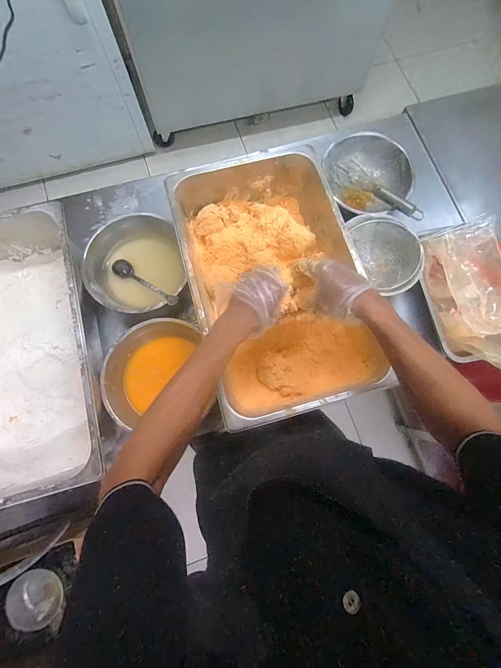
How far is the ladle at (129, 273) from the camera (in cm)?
63.2
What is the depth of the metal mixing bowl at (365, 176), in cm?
70.7
